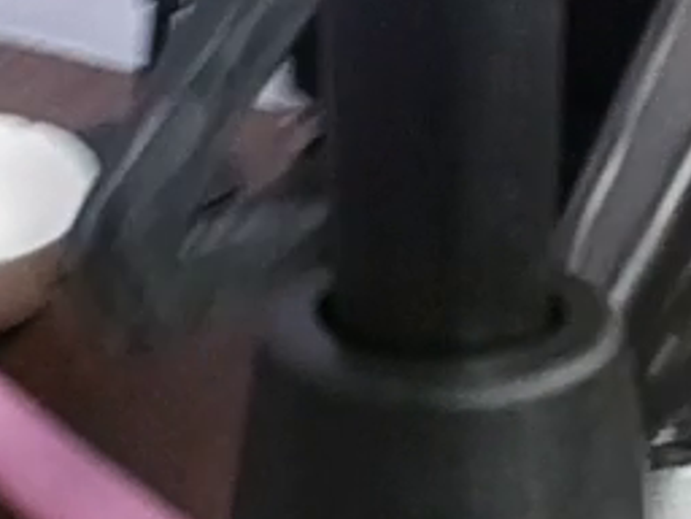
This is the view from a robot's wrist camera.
- The surface at 95,404 and the pink microphone at pixel 63,504: which of them is farther from the lens?
- The surface at 95,404
- which is deeper the surface at 47,95 or the surface at 619,128
- The surface at 47,95
- Does the surface at 109,17 sit beyond the 350 millimeters mark from the camera?
- Yes
- Looking at this photo, what's the depth of the surface at 184,258, in mm?
- Approximately 99 millimeters
- The surface at 109,17 to the pink microphone at pixel 63,504, how far, in mm?
- Approximately 481 millimeters
